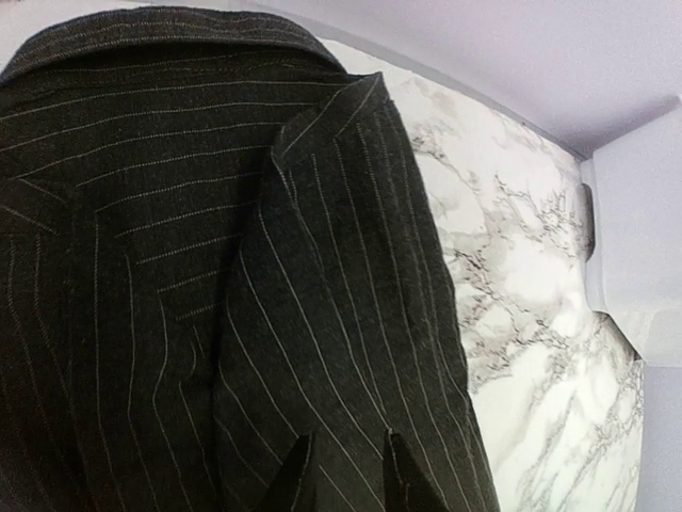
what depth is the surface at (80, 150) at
3.9 inches or so.
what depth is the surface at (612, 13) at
7.0 inches or so.
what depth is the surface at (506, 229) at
10.1 inches or so.
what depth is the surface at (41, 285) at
3.5 inches or so.
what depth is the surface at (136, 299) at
4.0 inches or so.
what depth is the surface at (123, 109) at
4.2 inches or so.
